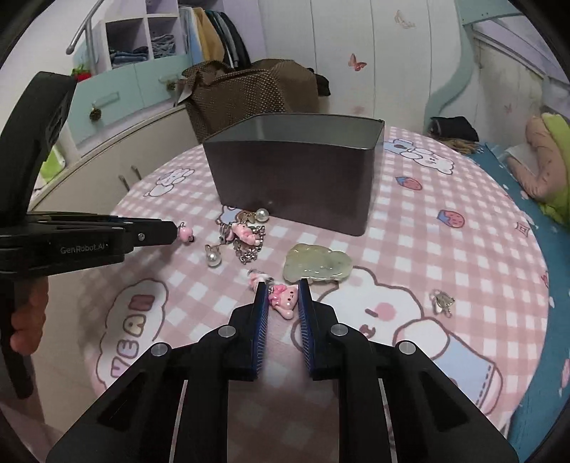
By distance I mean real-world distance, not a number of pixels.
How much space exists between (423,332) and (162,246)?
212 mm

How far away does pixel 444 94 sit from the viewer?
0.939 metres

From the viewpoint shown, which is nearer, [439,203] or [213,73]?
[439,203]

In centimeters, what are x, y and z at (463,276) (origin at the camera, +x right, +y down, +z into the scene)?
(13.1, 2.8, 11.6)

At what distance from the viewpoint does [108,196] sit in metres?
0.596

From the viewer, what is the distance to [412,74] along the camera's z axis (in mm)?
967

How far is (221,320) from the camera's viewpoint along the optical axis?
4.82 inches

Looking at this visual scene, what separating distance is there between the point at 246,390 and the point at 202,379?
0.049m

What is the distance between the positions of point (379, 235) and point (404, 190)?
0.081m

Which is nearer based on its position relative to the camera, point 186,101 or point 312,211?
point 312,211

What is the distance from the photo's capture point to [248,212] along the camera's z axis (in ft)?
0.658

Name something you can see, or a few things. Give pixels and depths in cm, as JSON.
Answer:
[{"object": "charm", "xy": [185, 233], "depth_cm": 17.3}, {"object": "dark metal tin", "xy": [296, 171], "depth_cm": 15.0}, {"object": "pale green jade-like pendant", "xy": [317, 265], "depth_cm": 13.5}]

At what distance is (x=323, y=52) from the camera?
108.4cm

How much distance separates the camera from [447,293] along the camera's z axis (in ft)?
0.361

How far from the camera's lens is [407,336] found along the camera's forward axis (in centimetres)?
9.8

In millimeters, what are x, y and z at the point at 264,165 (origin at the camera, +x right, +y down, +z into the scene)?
(-12, -53, 159)

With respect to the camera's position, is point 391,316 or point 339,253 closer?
point 391,316

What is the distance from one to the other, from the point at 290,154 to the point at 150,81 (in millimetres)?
1054
